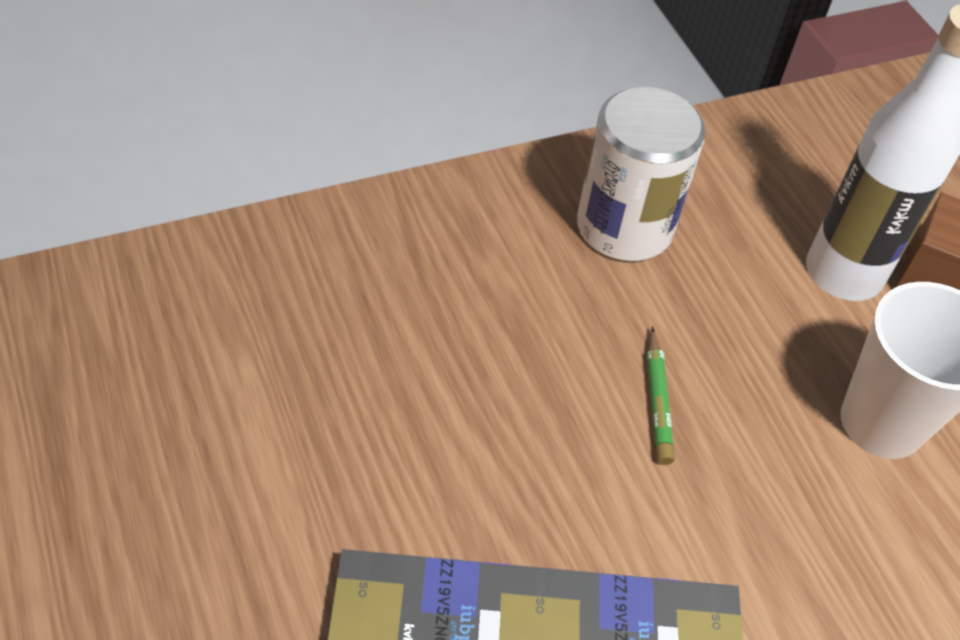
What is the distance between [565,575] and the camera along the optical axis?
675 millimetres

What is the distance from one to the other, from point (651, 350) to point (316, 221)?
264 millimetres

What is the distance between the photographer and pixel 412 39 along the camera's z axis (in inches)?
92.22

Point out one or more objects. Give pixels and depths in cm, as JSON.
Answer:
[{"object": "marker", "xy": [660, 402], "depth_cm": 75.6}, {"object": "bottle", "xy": [892, 177], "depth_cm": 74.1}]

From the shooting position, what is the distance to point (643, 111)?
0.781 metres

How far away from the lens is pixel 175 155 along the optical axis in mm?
2095

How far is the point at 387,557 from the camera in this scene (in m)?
0.673

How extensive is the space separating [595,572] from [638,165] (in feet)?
0.886

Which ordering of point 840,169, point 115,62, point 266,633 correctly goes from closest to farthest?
point 266,633, point 840,169, point 115,62

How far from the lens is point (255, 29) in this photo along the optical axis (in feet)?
7.626

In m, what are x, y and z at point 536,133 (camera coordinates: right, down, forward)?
(0.109, -0.361, 2.202)

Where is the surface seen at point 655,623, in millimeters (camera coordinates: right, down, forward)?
(102, 176, 661)

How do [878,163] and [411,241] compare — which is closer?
[878,163]

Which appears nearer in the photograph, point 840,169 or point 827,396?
point 827,396

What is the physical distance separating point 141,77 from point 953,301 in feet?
6.015

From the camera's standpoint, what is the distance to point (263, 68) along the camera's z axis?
225.6cm

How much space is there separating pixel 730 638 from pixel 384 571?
0.204m

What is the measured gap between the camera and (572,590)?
0.669m
